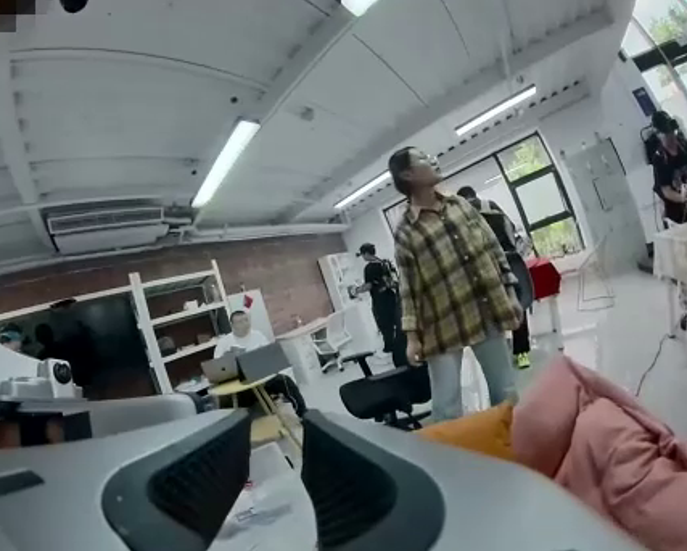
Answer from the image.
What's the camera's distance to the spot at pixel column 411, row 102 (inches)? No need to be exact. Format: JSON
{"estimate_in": 106}
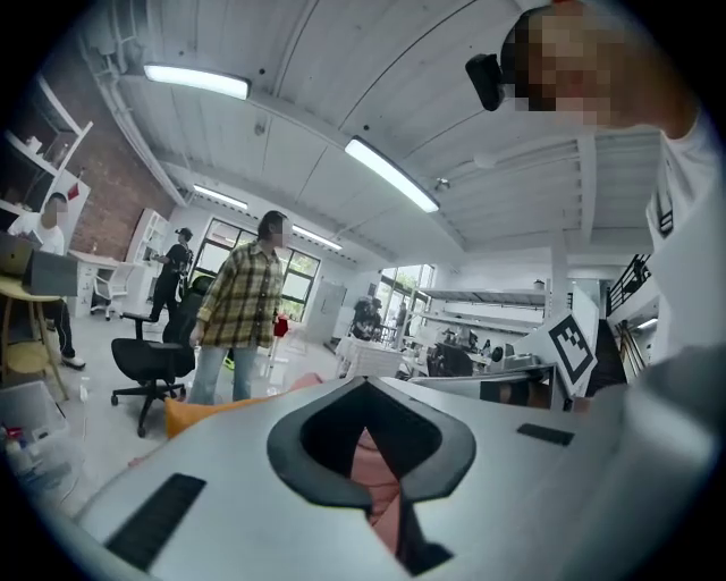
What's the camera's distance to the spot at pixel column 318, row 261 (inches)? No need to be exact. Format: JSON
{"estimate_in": 220}
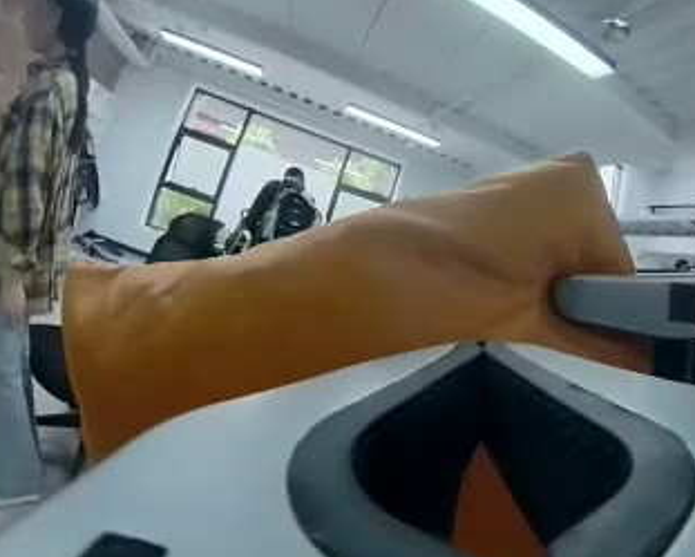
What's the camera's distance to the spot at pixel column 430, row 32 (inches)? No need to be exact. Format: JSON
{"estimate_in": 85}
